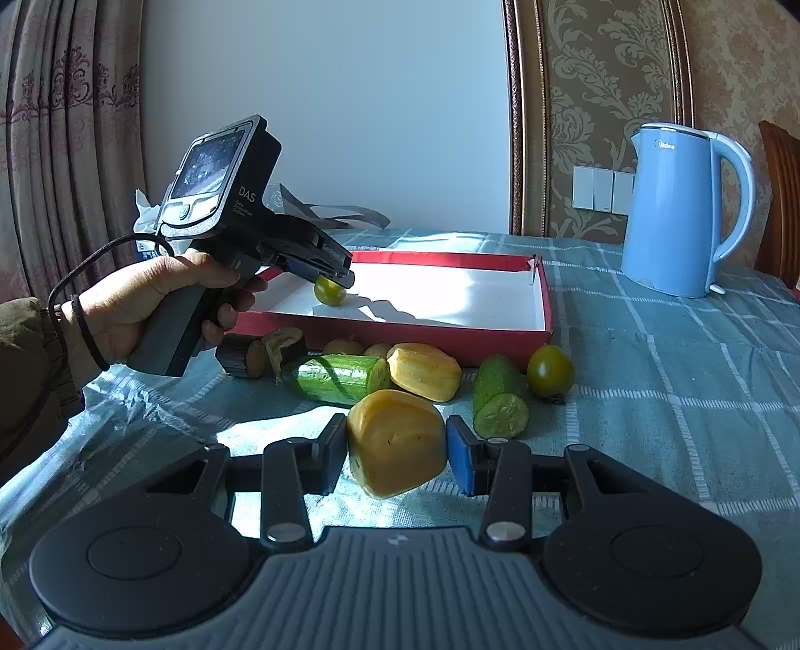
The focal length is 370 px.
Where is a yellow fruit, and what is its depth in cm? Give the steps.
Location: (420, 369)
Opposite edges: (387, 356), (459, 383)
Size in the image = √((459 - 387)² + (383 - 356)²) = 77 px
Physical size ≈ 5.2 cm
Distance = focal length × physical size / size in the image = 370 × 5.2 / 77 = 25.0 cm
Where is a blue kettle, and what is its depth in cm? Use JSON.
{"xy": [673, 249], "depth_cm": 38.6}
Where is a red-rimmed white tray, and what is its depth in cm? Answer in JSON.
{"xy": [476, 305], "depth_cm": 38.0}
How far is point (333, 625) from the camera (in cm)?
3.7
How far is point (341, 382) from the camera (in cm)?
23.7
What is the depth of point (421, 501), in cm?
17.6
